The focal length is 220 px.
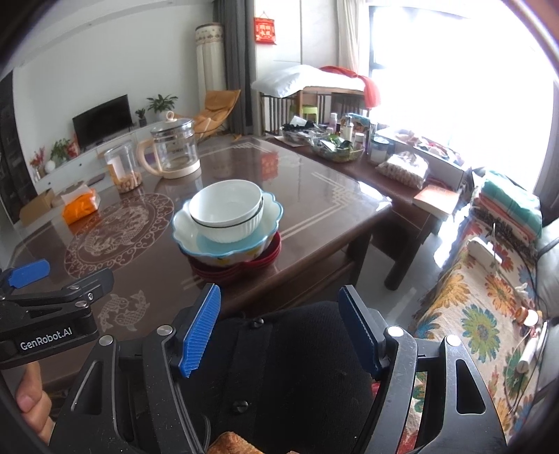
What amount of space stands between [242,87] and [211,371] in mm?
2867

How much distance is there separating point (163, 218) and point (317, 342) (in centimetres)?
44.5

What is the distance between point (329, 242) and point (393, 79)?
3282mm

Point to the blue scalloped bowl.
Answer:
[237,247]

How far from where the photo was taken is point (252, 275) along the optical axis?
1.165 feet

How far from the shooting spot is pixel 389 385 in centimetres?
4.7

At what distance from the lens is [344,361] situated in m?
0.204

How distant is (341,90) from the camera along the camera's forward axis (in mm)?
2099

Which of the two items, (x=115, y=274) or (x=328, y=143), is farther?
(x=328, y=143)

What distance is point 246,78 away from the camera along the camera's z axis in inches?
86.70

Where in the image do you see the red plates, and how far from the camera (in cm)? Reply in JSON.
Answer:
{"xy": [238, 271], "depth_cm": 30.8}

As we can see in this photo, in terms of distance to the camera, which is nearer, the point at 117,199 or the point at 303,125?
the point at 117,199

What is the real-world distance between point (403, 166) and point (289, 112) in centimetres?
186.3

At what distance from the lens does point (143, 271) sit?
0.356m

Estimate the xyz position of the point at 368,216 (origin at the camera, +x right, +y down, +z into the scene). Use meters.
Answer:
(0.215, -0.035, 0.474)

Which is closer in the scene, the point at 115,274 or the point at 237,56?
the point at 115,274

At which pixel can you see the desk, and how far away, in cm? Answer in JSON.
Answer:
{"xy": [314, 196], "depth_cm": 53.9}

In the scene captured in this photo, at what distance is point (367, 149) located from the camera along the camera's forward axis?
958 millimetres

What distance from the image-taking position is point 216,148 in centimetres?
85.6

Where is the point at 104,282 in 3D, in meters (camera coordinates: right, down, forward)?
(-0.120, 0.036, 0.112)
